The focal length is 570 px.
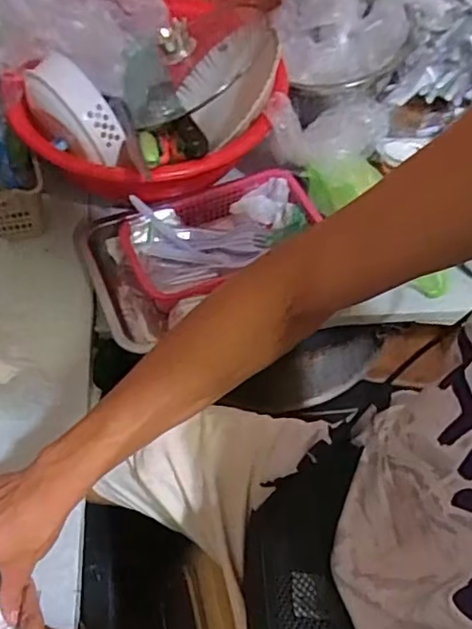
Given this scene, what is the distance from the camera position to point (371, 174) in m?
0.807

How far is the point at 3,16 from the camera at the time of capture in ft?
2.197

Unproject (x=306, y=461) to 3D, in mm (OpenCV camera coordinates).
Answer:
(64, 144, 539)

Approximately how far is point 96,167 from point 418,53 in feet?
1.487

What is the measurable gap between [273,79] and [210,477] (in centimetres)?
47.0

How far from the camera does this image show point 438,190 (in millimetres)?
351

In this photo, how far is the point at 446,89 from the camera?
2.855 feet

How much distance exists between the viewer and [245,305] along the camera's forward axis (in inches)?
16.81

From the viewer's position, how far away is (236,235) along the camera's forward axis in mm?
702

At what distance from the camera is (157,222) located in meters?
0.692

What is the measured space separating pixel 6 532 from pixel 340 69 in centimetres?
70.5

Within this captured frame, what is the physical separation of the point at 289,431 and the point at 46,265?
1.265 ft

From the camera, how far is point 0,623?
45.9 centimetres

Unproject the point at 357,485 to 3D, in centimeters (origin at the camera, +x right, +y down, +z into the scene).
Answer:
(8.9, 13.2, 43.1)

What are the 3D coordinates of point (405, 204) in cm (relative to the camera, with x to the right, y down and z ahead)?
(9.6, -6.0, 36.8)

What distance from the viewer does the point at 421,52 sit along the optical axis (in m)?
0.835

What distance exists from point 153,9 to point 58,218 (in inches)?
11.56

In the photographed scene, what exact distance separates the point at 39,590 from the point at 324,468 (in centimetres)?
28.9
